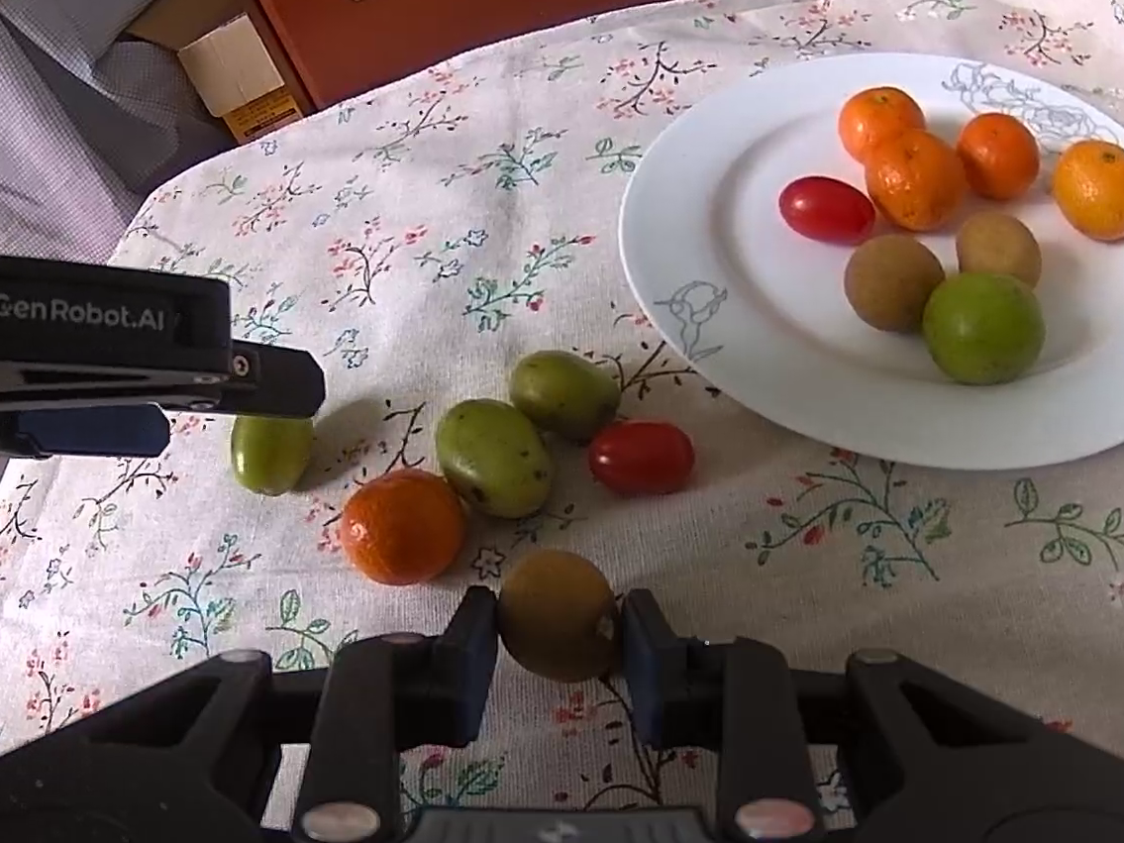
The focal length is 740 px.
Q1. In this photo, which way must the white plate near (696, 243) travel vertically to reach the brown round fruit near (558, 616): up or down?
a: up
b: down
A1. b

Q2. Which way does the red tomato near (642, 458) have to go in the picture to reach the white plate near (696, 243)? Up or down?
a: down
b: up
A2. b

Q3. Is the width of the red tomato near (642, 458) smaller than 0.04 metres?
a: Yes
b: No
A3. a

Q4. If a person carried the brown round fruit near (558, 616) to the white plate near (696, 243), would they be moving it farther from the camera or closer to the camera?
a: farther
b: closer
A4. a

